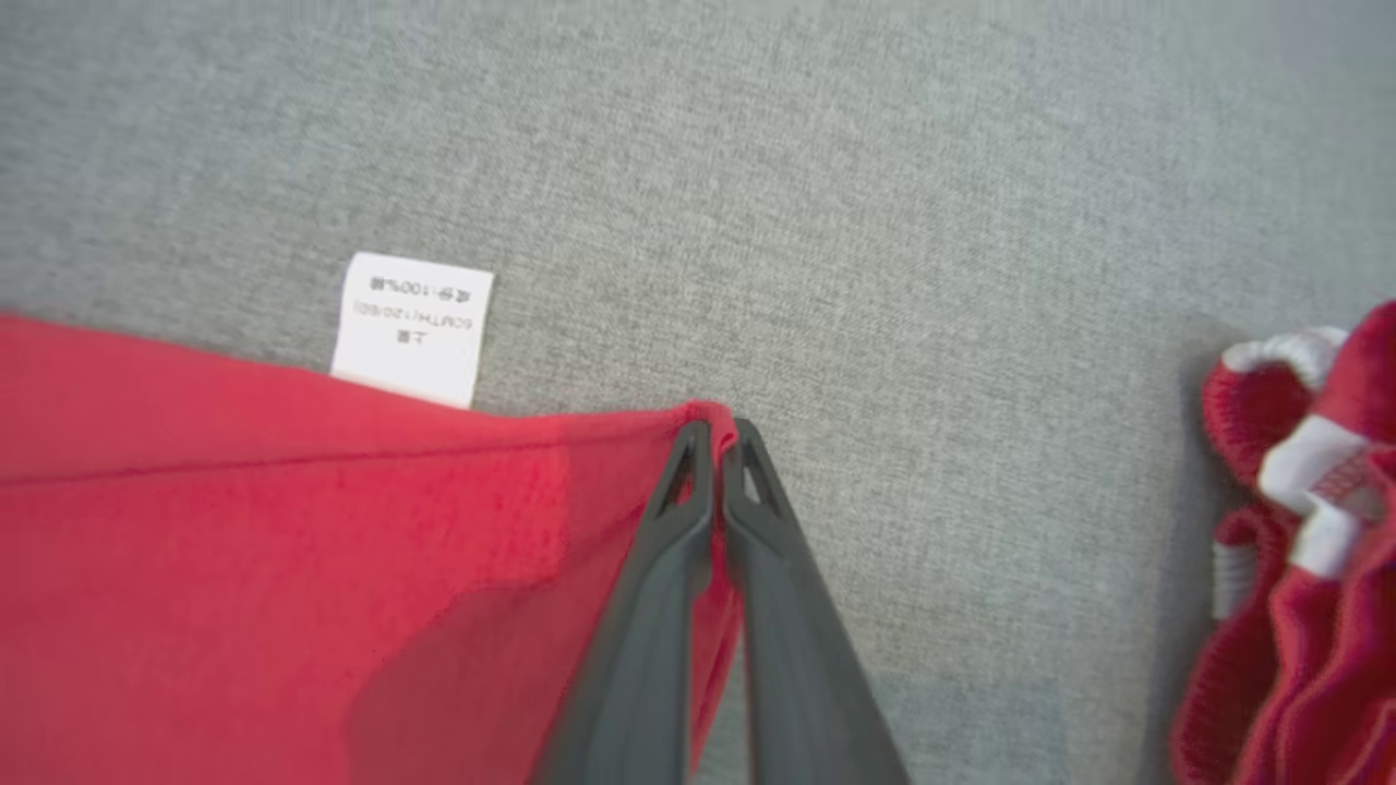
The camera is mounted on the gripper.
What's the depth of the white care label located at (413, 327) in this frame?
4.0 inches
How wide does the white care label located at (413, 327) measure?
1.0 inches
